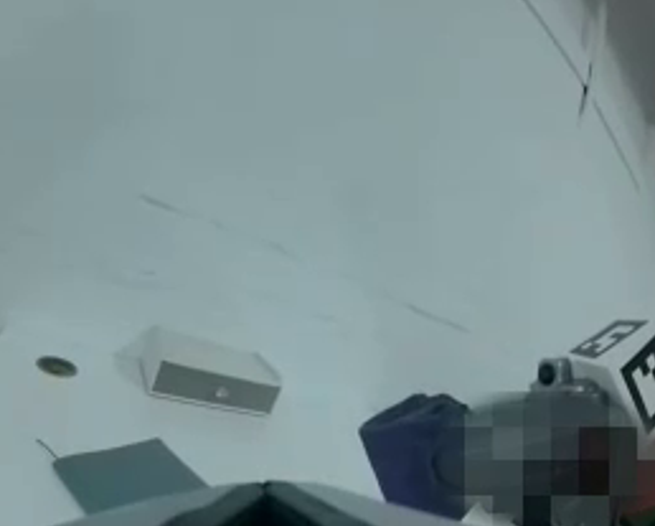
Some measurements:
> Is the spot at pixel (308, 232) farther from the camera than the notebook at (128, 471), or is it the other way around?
The spot at pixel (308, 232).
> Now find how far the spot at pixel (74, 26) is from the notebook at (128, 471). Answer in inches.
~29.8 in.
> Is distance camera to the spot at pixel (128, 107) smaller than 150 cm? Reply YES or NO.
YES.
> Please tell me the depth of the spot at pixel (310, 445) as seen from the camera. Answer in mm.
~681 mm.
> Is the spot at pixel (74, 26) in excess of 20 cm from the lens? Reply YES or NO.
YES.
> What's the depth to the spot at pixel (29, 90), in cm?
~53.5 cm.
